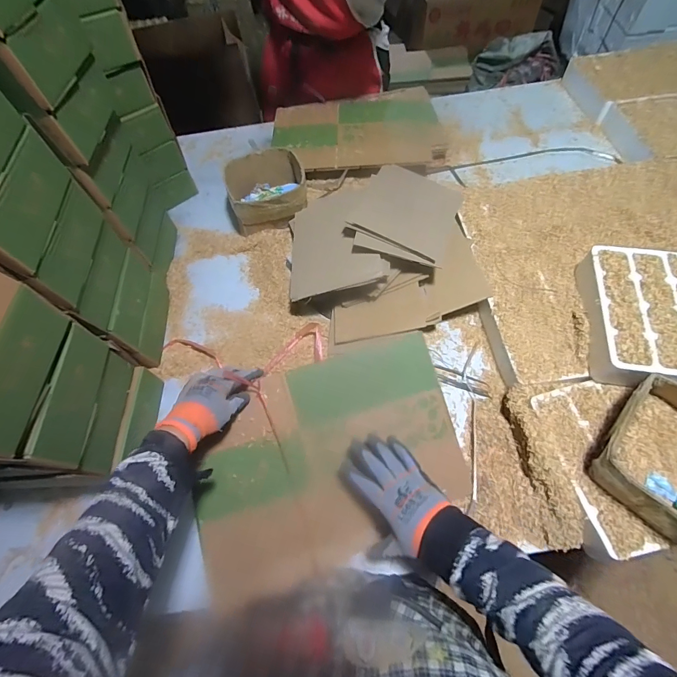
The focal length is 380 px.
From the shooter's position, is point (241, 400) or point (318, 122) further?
point (318, 122)

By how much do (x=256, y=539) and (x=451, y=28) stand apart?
2.502 m

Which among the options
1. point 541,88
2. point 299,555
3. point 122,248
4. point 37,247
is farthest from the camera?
point 541,88

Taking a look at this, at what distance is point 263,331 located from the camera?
2.681ft

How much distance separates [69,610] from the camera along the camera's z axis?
0.341m

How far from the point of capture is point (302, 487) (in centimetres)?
64.9

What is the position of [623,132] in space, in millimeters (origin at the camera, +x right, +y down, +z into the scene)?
(766, -556, 962)

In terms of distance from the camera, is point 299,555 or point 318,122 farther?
point 318,122

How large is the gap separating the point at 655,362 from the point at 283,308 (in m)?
0.673

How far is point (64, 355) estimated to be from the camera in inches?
21.06

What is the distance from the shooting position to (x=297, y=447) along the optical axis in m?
0.653

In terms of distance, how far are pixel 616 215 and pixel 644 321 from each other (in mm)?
315

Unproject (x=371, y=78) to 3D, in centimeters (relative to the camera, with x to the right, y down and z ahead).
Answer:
(9.9, -77.5, 105.6)

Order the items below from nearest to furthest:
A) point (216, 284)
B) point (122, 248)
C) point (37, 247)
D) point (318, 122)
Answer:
point (37, 247)
point (122, 248)
point (216, 284)
point (318, 122)

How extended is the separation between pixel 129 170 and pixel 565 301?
899 millimetres

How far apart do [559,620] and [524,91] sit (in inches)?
54.95

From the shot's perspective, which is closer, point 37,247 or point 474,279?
point 37,247

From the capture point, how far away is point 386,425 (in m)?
0.667

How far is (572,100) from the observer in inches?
43.01

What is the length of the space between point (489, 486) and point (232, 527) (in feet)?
1.380

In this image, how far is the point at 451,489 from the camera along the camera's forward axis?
2.113ft

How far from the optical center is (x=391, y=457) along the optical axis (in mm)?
558

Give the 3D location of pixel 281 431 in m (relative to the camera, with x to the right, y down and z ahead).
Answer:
(-0.094, 0.150, 0.636)
